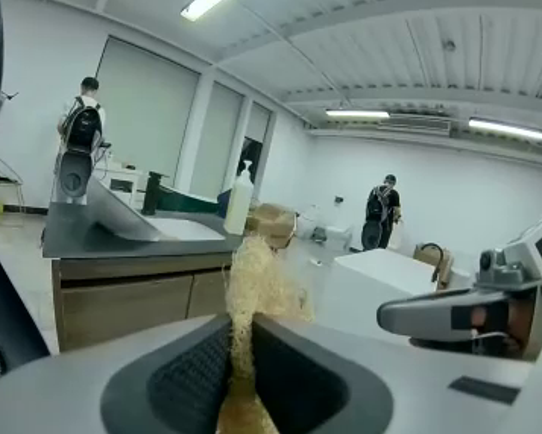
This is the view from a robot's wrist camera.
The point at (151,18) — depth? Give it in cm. 227.0 cm
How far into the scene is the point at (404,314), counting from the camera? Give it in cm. 17.1 cm
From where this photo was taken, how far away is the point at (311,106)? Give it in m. 4.642 m
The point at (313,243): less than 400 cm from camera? nope
